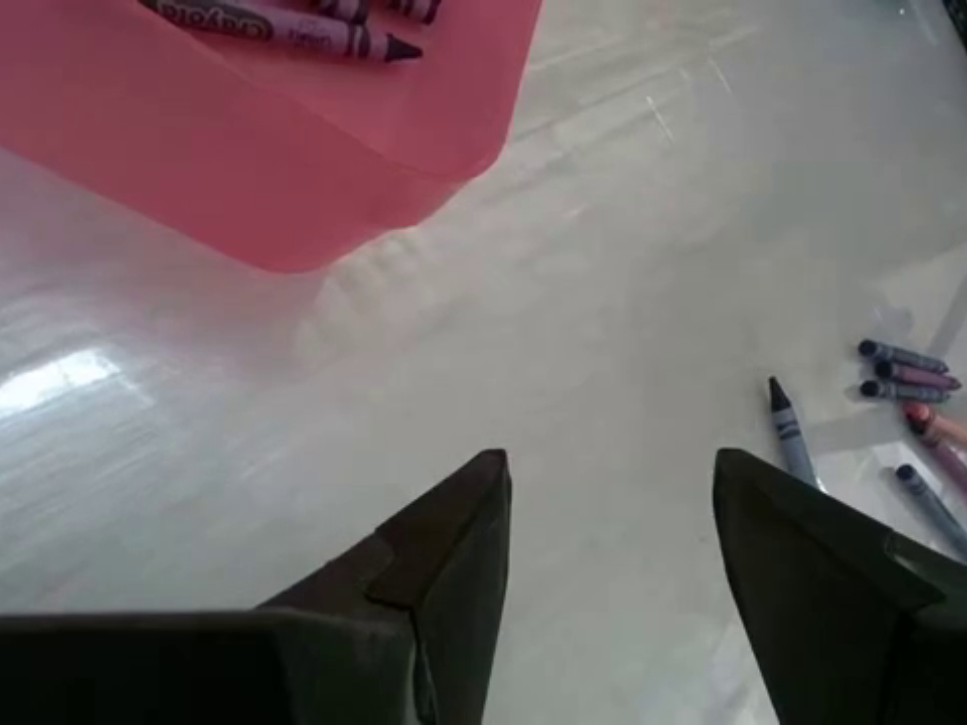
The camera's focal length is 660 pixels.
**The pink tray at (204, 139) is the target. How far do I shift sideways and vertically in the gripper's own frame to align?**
Go 7.1 cm left and 5.4 cm up.

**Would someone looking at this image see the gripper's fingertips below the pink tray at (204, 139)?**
Yes.

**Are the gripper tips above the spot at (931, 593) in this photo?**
Yes.

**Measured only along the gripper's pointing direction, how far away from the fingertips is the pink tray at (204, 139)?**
That'd be 2.2 cm.

